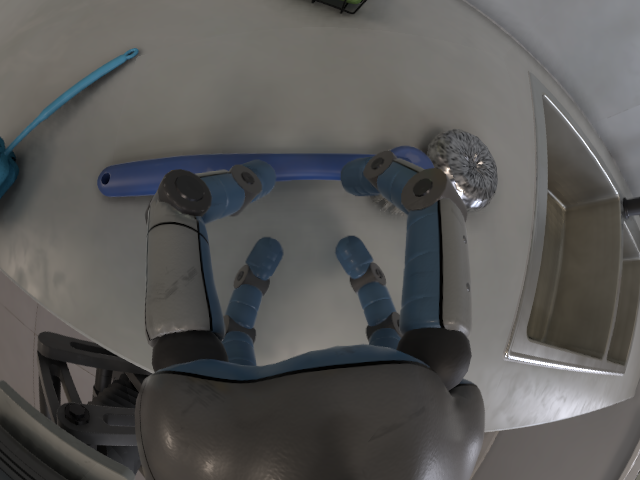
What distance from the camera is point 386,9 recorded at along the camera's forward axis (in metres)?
0.225

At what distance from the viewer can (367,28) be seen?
0.708 ft

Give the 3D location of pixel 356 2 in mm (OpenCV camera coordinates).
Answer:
(36, -235, 193)

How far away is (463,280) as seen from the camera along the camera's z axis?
0.051 meters

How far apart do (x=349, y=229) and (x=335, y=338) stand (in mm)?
79

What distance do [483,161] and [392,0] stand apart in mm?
236

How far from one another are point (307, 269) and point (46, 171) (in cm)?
24.5

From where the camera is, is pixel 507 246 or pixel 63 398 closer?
pixel 507 246

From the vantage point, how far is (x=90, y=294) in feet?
0.488

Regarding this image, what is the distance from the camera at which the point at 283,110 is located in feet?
0.624

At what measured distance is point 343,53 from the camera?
20.6 cm

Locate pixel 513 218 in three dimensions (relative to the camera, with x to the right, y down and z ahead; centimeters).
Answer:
(20.3, -2.3, 23.3)

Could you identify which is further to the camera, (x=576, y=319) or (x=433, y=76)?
(x=576, y=319)

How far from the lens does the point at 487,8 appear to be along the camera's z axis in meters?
0.259

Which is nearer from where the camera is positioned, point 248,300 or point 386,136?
point 248,300

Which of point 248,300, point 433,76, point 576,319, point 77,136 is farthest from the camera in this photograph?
point 576,319

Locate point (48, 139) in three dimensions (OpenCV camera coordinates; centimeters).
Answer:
(-24.5, -9.1, 14.3)

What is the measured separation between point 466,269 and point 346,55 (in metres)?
0.232

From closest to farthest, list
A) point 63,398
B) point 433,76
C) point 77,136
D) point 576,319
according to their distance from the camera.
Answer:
point 77,136 → point 433,76 → point 576,319 → point 63,398

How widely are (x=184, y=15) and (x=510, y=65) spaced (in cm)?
42.2

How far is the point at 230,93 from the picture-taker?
0.182m

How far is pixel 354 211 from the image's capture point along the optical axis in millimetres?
195

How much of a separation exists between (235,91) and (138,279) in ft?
0.520
